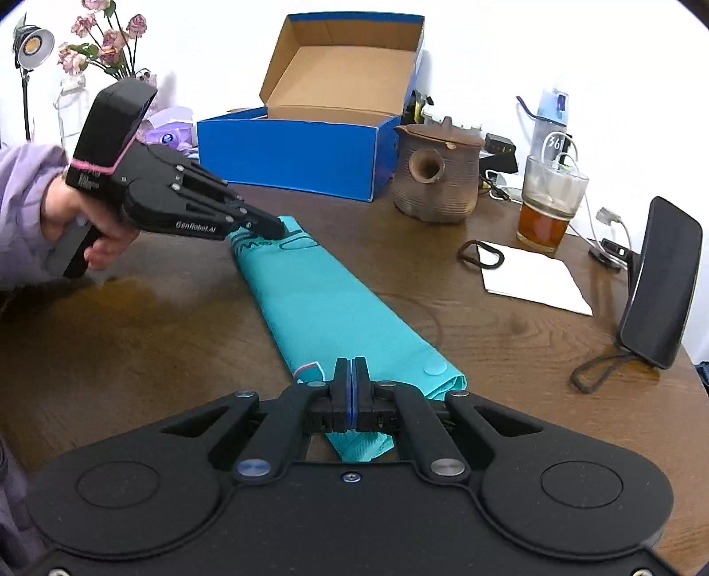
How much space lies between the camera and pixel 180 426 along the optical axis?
70mm

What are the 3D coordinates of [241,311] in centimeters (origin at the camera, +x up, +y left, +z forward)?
(-0.8, 8.2, 23.0)

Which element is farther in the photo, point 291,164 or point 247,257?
point 291,164

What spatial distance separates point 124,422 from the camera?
0.142 metres

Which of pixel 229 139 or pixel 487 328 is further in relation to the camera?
pixel 229 139

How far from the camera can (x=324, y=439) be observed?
146 mm

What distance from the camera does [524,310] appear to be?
0.838 ft

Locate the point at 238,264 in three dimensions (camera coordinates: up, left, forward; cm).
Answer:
(3.3, 10.2, 27.9)

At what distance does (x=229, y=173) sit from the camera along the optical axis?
0.460 m

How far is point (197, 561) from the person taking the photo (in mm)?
32

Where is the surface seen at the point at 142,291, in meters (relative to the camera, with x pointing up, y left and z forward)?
(0.008, 0.180, 0.238)

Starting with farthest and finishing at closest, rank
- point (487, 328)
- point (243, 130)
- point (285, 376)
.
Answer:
point (243, 130) → point (487, 328) → point (285, 376)

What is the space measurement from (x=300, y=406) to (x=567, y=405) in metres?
0.186

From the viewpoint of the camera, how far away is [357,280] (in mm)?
245

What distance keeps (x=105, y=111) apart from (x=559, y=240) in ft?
1.587

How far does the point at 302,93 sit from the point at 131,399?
66.2cm

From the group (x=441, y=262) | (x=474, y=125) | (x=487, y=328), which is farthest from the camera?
(x=474, y=125)

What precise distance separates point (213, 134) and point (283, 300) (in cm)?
37.2

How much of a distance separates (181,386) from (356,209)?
0.987ft

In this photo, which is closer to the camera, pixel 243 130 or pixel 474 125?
pixel 243 130

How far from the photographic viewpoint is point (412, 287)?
0.270 m

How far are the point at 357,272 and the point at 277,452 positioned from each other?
22.7 centimetres

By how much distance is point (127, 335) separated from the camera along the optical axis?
196 millimetres
